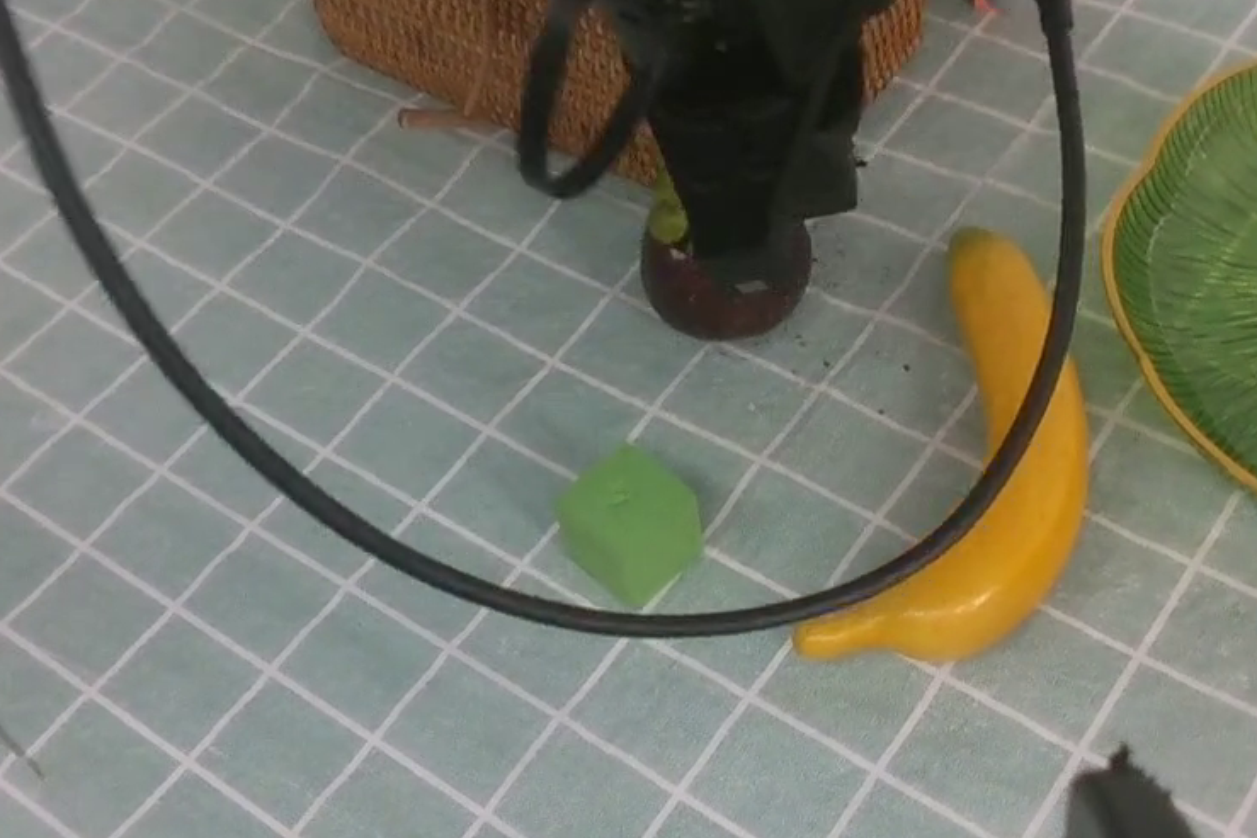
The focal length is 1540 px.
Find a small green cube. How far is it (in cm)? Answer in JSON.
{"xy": [628, 526], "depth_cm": 50.6}
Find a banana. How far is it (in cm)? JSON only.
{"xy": [1019, 483], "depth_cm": 49.8}
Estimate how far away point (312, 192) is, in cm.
66.4
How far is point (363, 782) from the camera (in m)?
0.501
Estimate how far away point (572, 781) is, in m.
0.492
